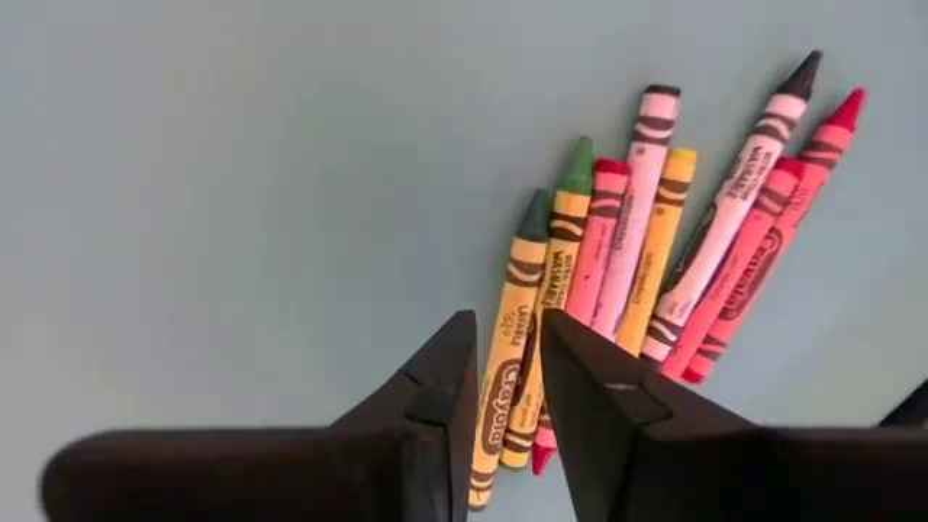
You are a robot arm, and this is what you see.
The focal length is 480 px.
If someone pokes the right side of the yellow-green crayon at (529, 244) from the camera's perspective, does it slide farther or closer with respect to the yellow crayon at (682, 157)?
Answer: farther
To set a sponge in the same half of the image as the red crayon at (822, 151), should the robot put it in the left or right half?
Answer: right
Keeping the red crayon at (822, 151) visible while masking the yellow crayon at (682, 157), from which side of the image should a card slide in: left or right?
Answer: left
